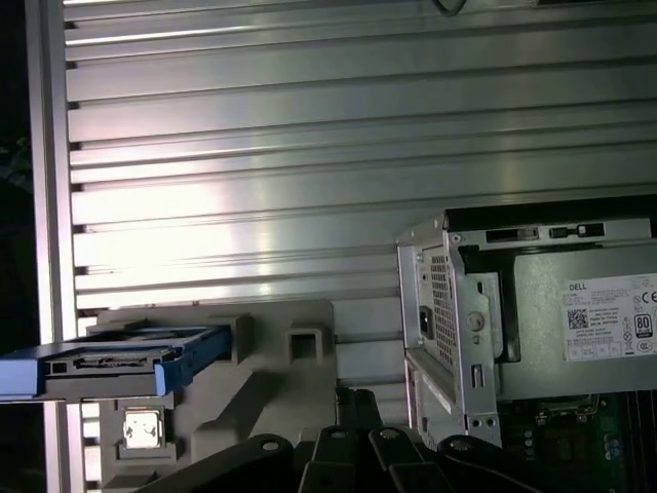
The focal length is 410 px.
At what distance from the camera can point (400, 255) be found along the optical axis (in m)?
0.365

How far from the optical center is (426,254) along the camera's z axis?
31.9 centimetres

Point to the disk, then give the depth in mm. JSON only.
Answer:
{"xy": [114, 362], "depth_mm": 223}

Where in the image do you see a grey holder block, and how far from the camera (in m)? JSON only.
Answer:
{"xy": [278, 381], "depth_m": 0.367}

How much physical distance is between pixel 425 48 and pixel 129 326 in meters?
0.367

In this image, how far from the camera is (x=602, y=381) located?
0.212 m

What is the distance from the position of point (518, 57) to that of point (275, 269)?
0.998 ft

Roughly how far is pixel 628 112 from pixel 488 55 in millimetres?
141

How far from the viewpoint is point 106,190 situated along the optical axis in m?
0.383

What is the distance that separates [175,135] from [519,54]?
1.100ft

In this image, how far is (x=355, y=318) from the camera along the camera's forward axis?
37.4cm

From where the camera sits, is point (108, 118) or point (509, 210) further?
point (108, 118)

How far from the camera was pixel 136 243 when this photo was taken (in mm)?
381

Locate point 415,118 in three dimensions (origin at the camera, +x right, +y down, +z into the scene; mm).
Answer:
(81, -125, 380)

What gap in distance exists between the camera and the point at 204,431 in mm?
230

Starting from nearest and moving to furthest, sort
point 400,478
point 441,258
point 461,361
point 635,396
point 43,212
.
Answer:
1. point 400,478
2. point 461,361
3. point 441,258
4. point 635,396
5. point 43,212

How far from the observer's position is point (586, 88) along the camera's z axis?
37.7 cm

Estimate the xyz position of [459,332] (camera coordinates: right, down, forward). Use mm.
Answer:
(65, 40, 200)

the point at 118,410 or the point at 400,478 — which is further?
the point at 118,410
